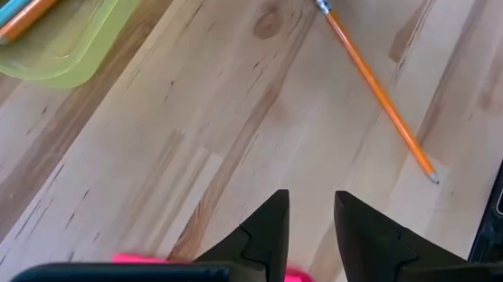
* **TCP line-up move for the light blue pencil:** 17.4 cm left, 8.0 cm up
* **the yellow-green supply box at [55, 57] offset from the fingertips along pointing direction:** 9.9 cm
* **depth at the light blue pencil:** 17.5 cm
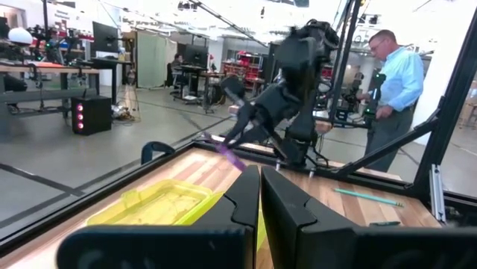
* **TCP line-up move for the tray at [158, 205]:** 18.2 cm left, 25.1 cm down
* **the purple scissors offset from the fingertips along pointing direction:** 32.2 cm
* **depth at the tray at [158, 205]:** 50.1 cm
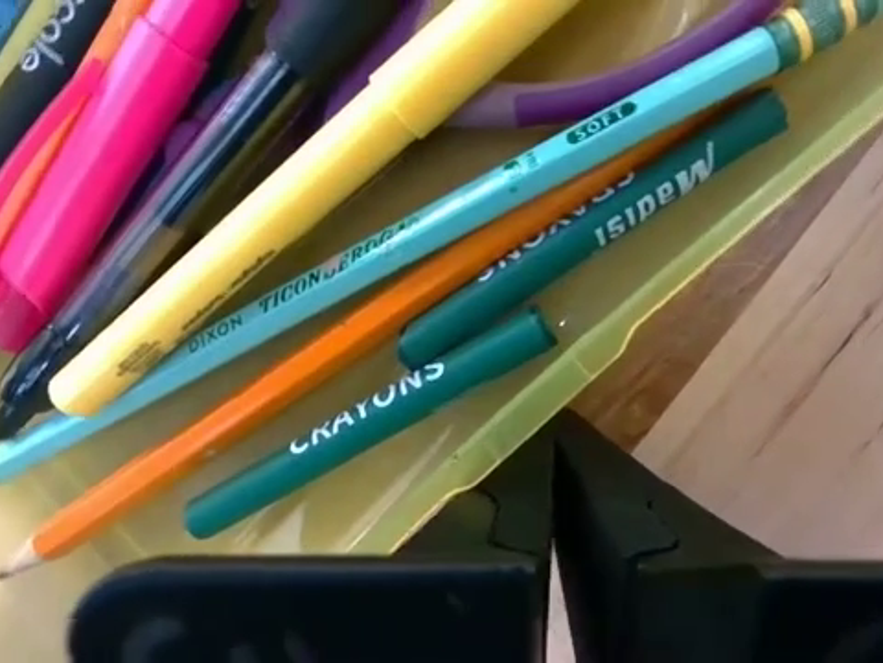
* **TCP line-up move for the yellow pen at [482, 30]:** 1.3 cm left, 6.7 cm up
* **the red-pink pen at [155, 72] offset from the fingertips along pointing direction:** 0.8 cm
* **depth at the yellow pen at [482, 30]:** 8.4 cm
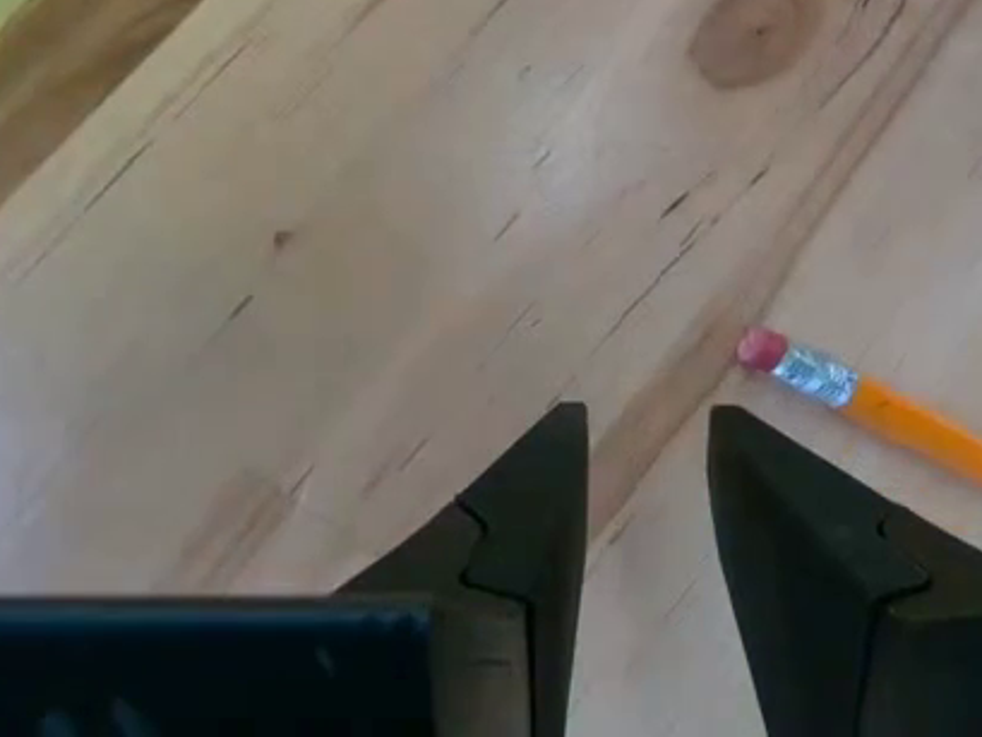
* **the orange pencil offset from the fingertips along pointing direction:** 2.7 cm
